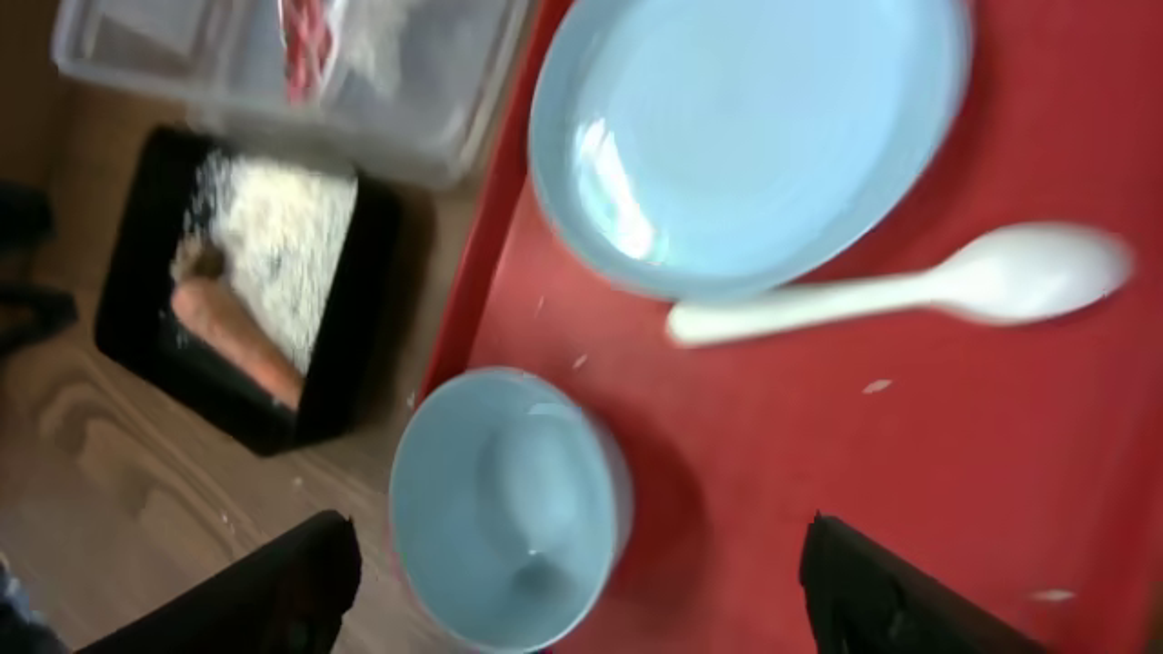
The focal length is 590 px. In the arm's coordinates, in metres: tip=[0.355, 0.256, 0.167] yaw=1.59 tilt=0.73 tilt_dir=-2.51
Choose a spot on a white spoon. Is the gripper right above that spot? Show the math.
White spoon: at (909, 289)
Where the gripper would land: (764, 464)
Gap right in the picture ≈ 0.057 m
Gap up in the picture ≈ 0.068 m
Picture right, in the arm's axes = (cos(yaw), sin(yaw)) = (cos(1.59), sin(1.59)) = (-0.019, 1.000)
Picture up, in the arm's axes = (-sin(yaw), cos(yaw)) = (-1.000, -0.019)
Move = gap right × picture right + gap up × picture up = 0.057 × (-0.019, 1.000) + 0.068 × (-1.000, -0.019) = (-0.069, 0.056) m
Goal = tip + move = (0.355, 0.256) + (-0.069, 0.056) = (0.286, 0.312) m
Distance to move = √((-0.069)² + 0.056²) = 0.089 m
Lined up (within 0.02 m)? 0.089 ≥ 0.02, so no
